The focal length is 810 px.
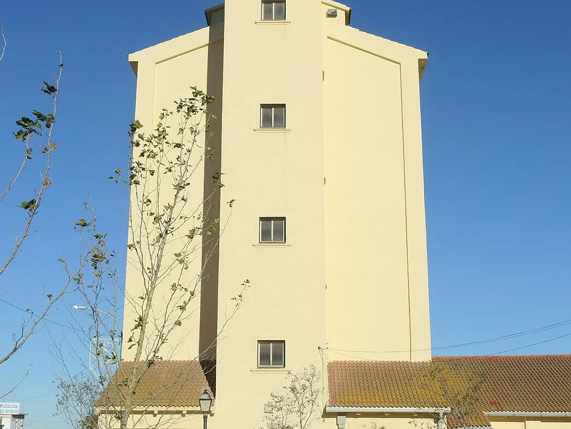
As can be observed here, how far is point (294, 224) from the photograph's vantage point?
1114 inches

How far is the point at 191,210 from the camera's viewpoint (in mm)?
30628

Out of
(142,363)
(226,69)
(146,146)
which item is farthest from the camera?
(226,69)

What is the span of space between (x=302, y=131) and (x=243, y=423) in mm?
10286

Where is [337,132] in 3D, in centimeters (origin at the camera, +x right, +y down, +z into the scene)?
(210, -328, 3190)

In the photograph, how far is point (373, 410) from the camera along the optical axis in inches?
1049

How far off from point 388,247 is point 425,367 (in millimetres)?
4600

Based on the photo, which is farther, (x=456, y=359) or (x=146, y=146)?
(x=456, y=359)

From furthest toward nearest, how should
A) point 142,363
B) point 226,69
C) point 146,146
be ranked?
point 226,69, point 142,363, point 146,146

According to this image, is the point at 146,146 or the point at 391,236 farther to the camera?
the point at 391,236

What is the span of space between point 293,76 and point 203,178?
5125mm

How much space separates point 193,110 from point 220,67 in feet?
66.4

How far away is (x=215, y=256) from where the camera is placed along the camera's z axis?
29.5 metres

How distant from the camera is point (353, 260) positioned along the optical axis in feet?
100.0

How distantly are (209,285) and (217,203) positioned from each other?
305 centimetres

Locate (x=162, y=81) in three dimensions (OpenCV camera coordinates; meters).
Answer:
(-4.97, -5.40, 32.81)

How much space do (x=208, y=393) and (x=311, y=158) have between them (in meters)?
9.10

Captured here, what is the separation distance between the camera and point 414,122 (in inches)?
1244

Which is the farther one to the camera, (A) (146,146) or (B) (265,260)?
(B) (265,260)

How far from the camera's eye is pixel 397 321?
29951 millimetres

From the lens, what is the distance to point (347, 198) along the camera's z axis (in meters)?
31.1

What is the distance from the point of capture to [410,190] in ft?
101

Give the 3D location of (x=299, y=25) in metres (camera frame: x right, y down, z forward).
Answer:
(0.52, -7.15, 30.22)
